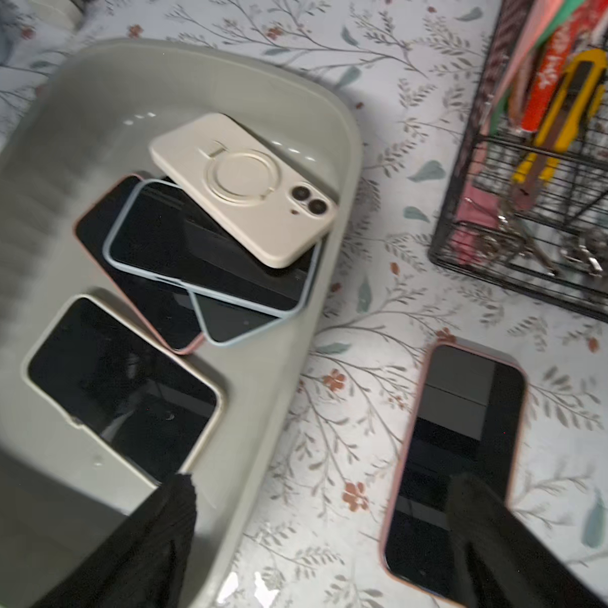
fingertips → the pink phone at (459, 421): 17.8 cm
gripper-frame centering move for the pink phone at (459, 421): right 9.4 cm, then down 9.4 cm
